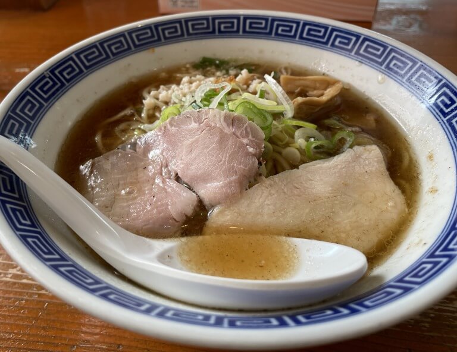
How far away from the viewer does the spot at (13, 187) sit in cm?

The spot at (13, 187) is at a depth of 19.2 centimetres.

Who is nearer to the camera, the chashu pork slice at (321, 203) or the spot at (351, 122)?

When the chashu pork slice at (321, 203) and the spot at (351, 122) are compared by distance to the camera, the closer is the chashu pork slice at (321, 203).

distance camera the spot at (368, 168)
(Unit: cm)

From where the picture was taken, the spot at (368, 168) is about 22.5 centimetres away.

